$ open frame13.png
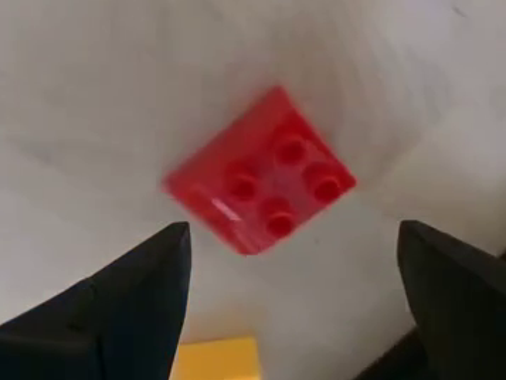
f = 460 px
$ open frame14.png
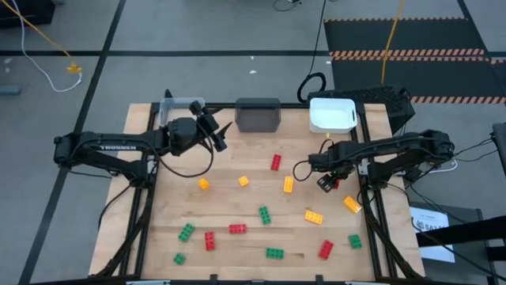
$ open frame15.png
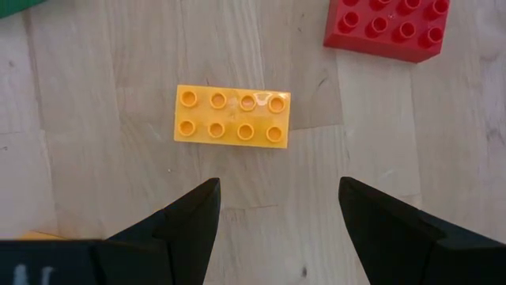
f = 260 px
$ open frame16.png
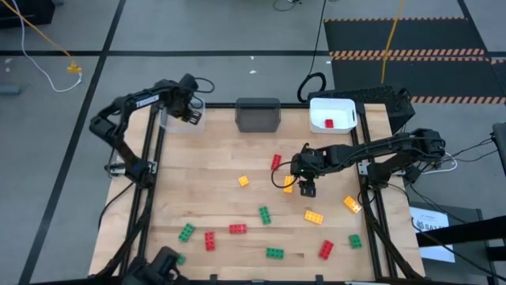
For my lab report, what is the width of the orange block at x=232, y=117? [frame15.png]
30 millimeters
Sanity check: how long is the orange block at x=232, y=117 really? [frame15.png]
62 millimeters
